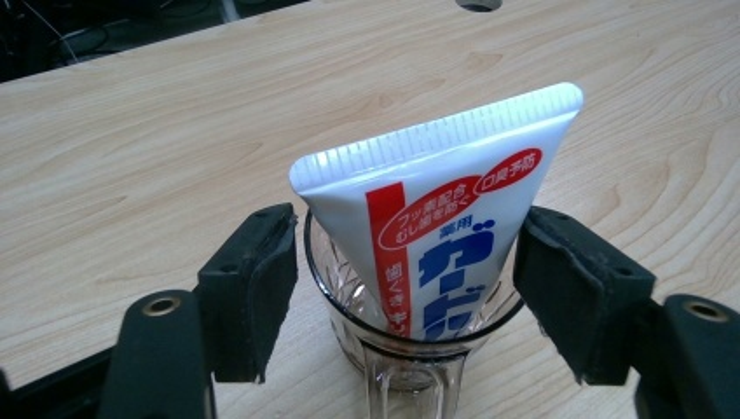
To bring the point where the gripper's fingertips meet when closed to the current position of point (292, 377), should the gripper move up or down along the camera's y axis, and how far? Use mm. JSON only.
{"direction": "down", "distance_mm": 78}

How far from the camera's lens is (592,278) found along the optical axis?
0.233ft

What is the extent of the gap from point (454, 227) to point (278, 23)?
0.369 meters

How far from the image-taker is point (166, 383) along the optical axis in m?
0.050

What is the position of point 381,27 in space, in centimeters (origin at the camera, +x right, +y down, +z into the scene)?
(1.1, -17.9, 37.0)

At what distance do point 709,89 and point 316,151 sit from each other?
0.332 meters

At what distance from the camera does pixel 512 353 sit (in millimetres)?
199

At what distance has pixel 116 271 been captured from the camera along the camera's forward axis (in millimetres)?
225

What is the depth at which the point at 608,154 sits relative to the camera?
0.276 meters

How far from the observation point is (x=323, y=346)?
0.661 feet

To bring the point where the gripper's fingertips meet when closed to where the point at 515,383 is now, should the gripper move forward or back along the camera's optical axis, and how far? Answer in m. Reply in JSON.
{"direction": "forward", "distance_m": 0.077}

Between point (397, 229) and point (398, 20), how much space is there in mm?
362

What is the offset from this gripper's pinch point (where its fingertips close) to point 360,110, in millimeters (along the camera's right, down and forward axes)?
(-18, -87, 189)

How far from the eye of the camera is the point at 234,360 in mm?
72

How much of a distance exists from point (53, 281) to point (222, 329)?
220 millimetres

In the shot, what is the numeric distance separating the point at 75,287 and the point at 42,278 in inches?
0.88

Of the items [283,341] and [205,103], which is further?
[205,103]

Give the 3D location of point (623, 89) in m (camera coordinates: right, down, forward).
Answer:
(0.214, -0.101, 0.317)

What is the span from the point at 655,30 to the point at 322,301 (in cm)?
40.9

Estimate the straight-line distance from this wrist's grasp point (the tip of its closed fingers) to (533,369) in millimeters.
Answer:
133

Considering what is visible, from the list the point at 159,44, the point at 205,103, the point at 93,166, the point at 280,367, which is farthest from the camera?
the point at 159,44

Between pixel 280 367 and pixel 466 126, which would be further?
pixel 280 367

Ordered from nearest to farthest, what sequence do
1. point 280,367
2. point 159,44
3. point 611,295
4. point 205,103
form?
point 611,295 → point 280,367 → point 205,103 → point 159,44

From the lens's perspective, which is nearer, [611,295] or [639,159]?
[611,295]

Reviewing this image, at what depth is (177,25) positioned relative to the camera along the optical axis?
1.492 m

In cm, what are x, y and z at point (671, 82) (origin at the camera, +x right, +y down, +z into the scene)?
(25.8, -10.9, 32.2)

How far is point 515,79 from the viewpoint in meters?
0.324
